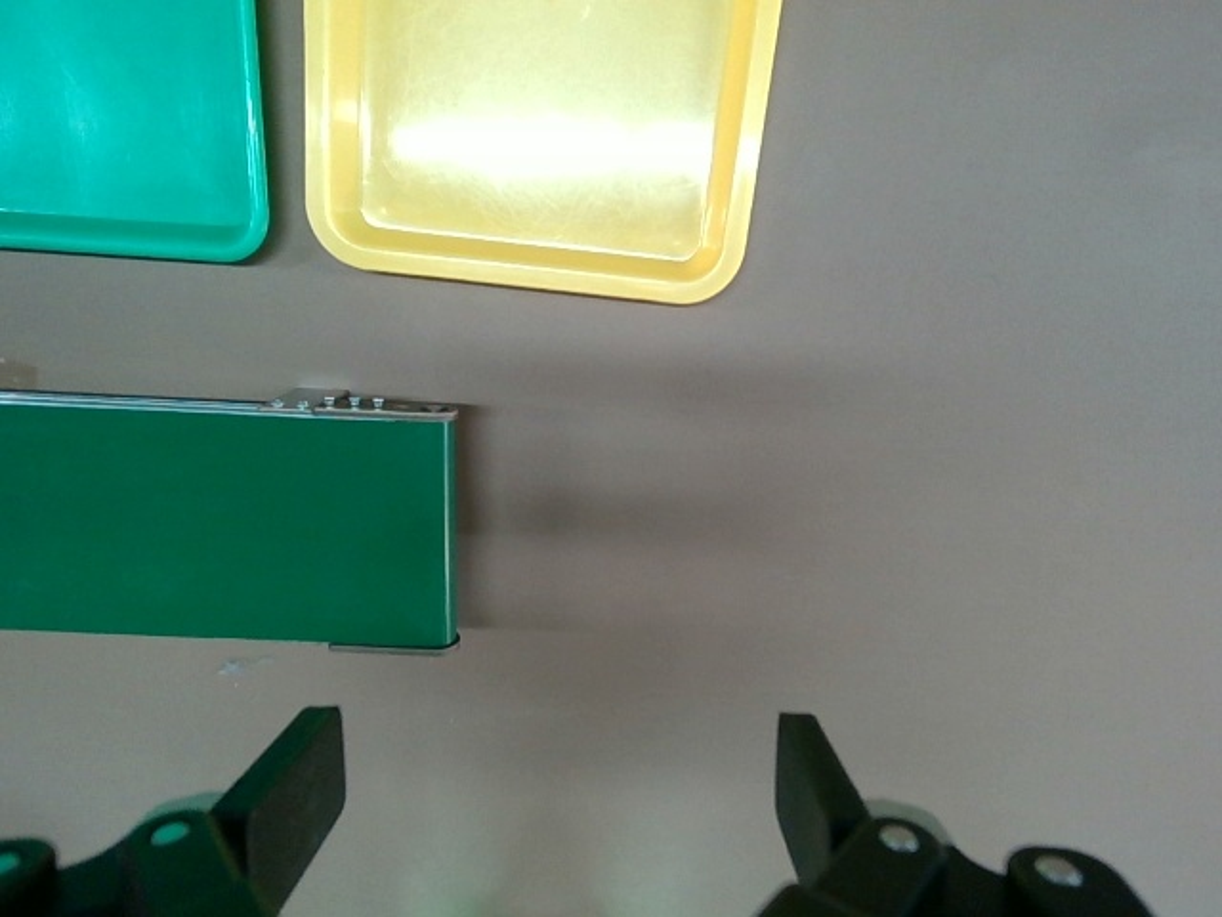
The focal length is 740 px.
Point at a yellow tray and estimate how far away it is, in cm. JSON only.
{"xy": [548, 144], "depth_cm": 45.6}
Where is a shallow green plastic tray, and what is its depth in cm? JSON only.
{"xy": [128, 96], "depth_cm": 44.4}
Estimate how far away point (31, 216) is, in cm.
45.9
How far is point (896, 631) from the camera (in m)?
0.557
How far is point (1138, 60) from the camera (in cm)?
44.8
